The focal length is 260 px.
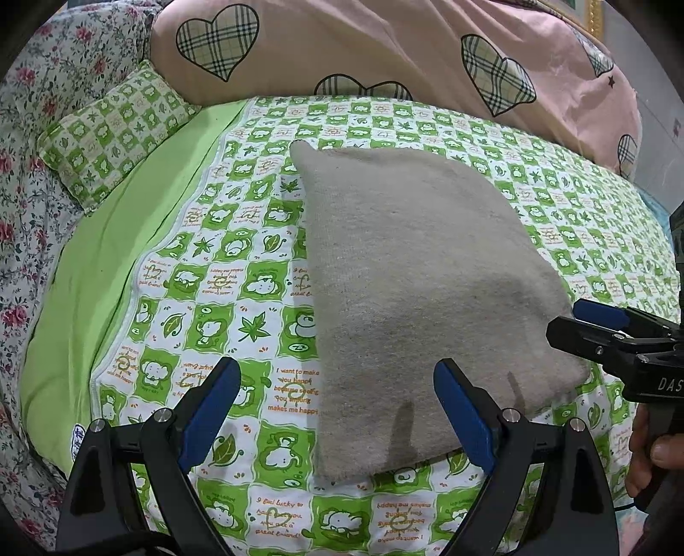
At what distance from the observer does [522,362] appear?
0.148 meters

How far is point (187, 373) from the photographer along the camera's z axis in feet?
0.629

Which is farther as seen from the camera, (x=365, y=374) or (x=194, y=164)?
(x=194, y=164)

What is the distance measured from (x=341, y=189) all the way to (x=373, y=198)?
0.110 ft

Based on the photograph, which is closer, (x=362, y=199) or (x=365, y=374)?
(x=365, y=374)

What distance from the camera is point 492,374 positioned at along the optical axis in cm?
14.8

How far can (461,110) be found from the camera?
480 mm

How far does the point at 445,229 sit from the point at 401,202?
48 mm

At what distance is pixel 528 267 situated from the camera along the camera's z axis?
18.8 cm

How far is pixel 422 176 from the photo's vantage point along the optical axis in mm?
259

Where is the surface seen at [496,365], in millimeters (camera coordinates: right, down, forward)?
(108, 54, 150)

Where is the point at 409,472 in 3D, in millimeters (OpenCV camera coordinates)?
(52, 134, 149)

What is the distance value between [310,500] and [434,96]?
71.7 centimetres

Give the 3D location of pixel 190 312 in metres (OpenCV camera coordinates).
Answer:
(-0.144, 0.026, 0.228)

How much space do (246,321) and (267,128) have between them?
1.280ft

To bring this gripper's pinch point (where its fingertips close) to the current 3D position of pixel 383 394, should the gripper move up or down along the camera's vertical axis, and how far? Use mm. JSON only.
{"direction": "down", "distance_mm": 30}

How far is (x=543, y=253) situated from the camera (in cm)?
27.5

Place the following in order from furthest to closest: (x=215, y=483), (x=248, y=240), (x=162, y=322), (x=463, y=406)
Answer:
(x=248, y=240) > (x=162, y=322) > (x=215, y=483) > (x=463, y=406)

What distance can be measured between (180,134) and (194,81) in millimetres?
167

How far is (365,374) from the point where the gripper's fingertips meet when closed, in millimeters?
32

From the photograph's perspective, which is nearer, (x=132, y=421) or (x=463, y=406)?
(x=463, y=406)

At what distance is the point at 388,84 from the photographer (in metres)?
0.456

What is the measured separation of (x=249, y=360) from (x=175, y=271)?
0.141m

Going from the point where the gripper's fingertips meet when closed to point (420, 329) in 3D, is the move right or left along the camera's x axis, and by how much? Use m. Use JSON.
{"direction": "right", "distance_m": 0.053}

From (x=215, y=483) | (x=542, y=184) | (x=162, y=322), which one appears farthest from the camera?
(x=542, y=184)

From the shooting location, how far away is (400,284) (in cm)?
17.6

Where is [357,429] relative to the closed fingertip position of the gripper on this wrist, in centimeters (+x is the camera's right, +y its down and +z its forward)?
(1.2, 5.1, 0.9)
